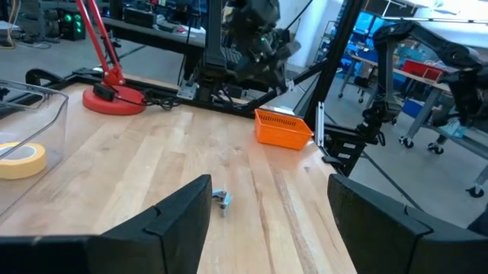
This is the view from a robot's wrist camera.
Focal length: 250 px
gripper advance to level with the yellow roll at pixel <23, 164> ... 21 cm
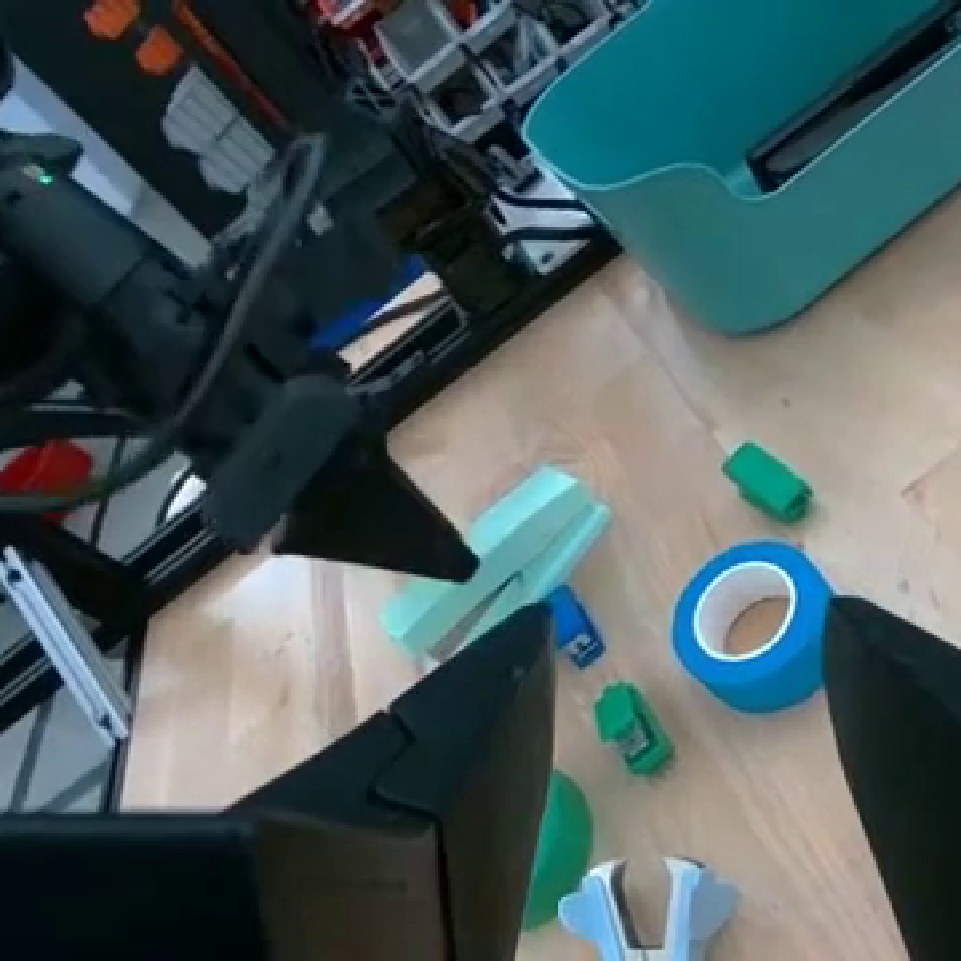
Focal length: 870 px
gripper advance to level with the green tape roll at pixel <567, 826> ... 16 cm
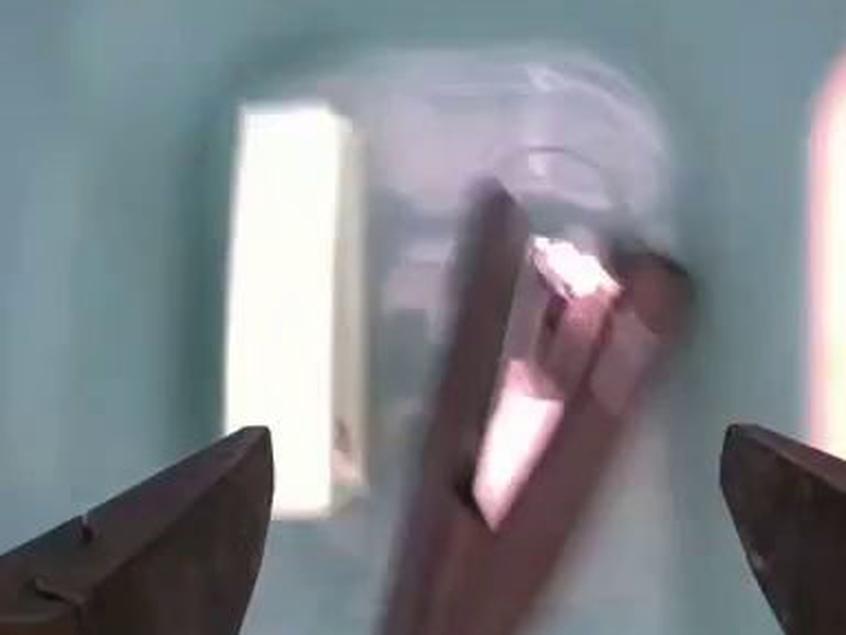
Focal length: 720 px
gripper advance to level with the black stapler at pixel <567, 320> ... 10 cm
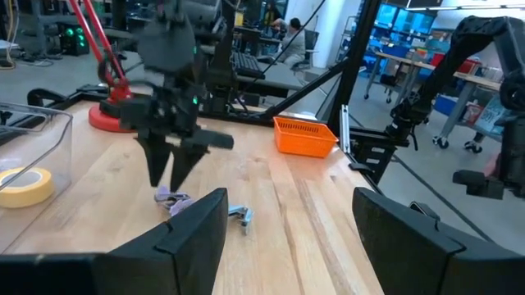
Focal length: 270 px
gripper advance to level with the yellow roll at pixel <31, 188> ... 21 cm
